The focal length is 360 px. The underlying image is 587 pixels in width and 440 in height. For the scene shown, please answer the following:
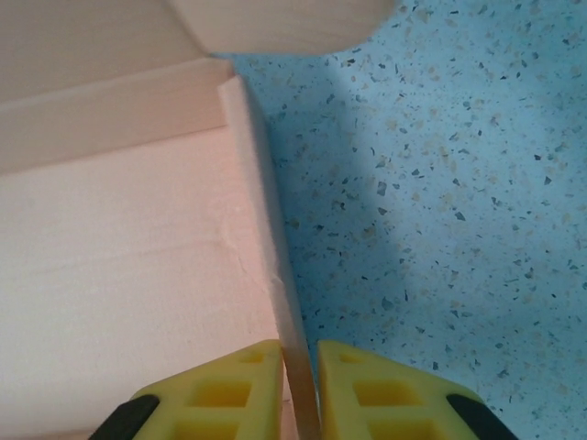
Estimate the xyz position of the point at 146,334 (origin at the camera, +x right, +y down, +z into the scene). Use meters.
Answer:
(-0.055, 0.041, 0.131)

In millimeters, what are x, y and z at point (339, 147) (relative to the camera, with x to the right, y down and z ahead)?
(15, -26, 124)

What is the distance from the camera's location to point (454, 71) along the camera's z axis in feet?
0.396

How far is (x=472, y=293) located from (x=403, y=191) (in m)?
0.043

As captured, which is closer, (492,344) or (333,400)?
(333,400)

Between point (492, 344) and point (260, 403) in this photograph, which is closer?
point (260, 403)

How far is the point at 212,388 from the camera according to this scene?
7.1 cm

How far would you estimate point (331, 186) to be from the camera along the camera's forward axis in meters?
0.125

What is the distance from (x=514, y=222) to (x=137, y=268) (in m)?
0.134

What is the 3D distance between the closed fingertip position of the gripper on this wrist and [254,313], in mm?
40

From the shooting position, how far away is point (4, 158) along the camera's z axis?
0.406ft

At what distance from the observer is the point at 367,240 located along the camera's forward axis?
4.90 inches

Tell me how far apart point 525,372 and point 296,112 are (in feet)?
0.394

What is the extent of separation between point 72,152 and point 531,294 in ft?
0.552

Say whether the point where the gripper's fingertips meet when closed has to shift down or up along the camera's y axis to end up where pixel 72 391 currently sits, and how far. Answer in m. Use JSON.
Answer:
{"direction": "down", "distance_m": 0.029}

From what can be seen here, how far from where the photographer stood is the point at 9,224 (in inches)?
5.21

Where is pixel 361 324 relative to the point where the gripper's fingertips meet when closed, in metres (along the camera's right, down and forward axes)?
(0.022, 0.001, 0.033)

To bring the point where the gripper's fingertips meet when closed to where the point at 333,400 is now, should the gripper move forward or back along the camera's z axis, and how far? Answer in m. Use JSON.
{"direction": "back", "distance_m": 0.030}

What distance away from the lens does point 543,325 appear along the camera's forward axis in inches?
4.80

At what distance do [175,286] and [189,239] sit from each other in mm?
18

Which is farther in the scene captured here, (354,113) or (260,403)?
(354,113)

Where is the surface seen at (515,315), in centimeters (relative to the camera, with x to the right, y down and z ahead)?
(7.6, 3.2, 12.2)

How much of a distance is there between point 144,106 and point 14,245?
0.075 metres

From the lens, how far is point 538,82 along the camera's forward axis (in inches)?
4.69

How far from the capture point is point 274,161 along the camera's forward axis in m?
0.125
